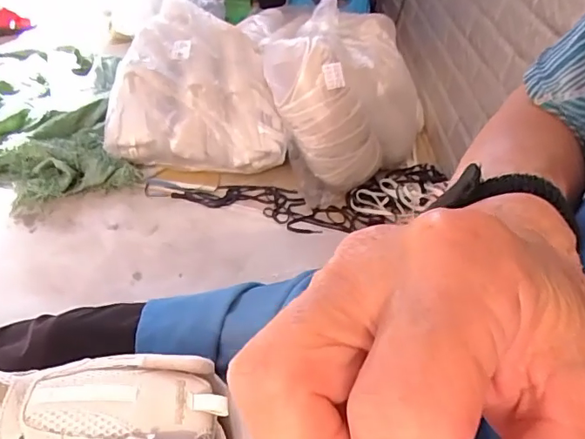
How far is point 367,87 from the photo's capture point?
1129mm

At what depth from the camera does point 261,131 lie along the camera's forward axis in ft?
3.787

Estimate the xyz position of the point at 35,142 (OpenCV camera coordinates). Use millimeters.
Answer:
(-598, -179, 1117)

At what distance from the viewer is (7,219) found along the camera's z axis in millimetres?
970

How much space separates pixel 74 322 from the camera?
39.5 centimetres

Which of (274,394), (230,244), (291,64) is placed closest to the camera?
(274,394)

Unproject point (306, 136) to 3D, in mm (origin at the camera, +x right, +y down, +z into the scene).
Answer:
(28, -173, 1055)

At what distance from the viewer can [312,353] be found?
101mm

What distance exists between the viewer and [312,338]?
0.337 feet

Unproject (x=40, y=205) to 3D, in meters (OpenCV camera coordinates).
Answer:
(-0.519, -0.030, 0.989)

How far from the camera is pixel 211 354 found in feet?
1.206

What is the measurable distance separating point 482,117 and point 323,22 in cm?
41.2

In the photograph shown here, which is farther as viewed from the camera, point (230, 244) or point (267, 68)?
point (267, 68)

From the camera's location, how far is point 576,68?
0.893ft

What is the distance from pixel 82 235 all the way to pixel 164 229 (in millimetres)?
164

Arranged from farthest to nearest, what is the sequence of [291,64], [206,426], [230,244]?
[291,64], [230,244], [206,426]

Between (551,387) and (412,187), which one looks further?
(412,187)

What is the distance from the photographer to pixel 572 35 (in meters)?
0.275

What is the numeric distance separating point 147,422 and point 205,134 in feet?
3.029

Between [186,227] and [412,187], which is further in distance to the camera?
[412,187]

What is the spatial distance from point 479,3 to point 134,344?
3.523 ft

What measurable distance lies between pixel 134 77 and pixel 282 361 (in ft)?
3.736

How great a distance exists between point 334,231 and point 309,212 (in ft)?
0.261
